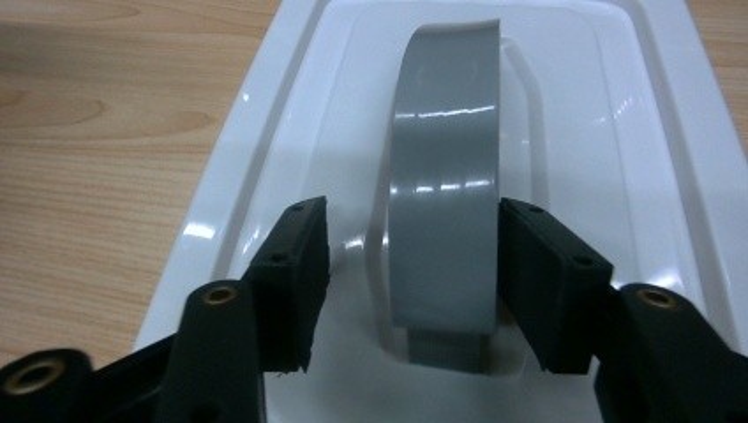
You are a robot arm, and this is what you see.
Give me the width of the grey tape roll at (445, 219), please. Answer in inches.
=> About 1.0 in.
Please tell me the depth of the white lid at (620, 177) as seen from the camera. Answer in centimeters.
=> About 13.2 cm.
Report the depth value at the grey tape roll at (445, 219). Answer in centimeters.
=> About 9.4 cm.
